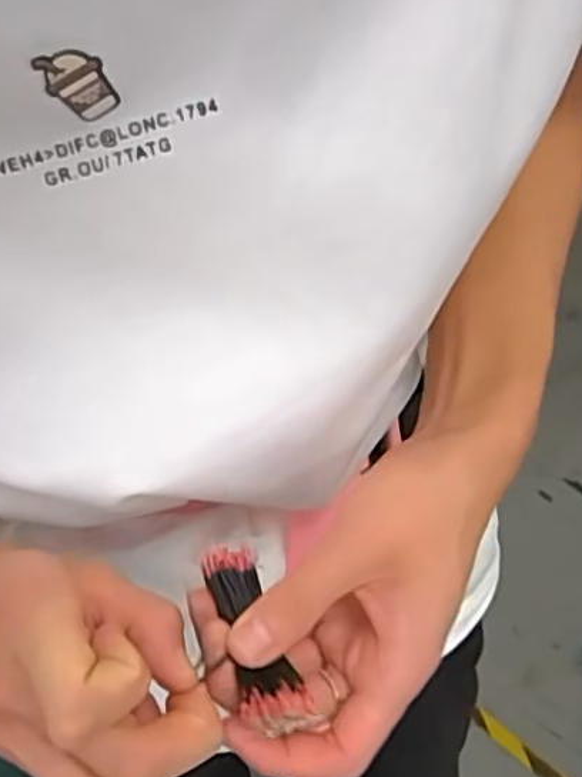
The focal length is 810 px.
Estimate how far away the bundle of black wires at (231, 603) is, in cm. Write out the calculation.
Endpoints: (224, 546), (275, 699)
Physical size ≈ 5.9 cm
Size in pixels = √((275 − 224)² + (699 − 546)²) = 161 px
Depth = focal length × physical size / size in pixels = 810 × 5.9 / 161 = 29.7 cm
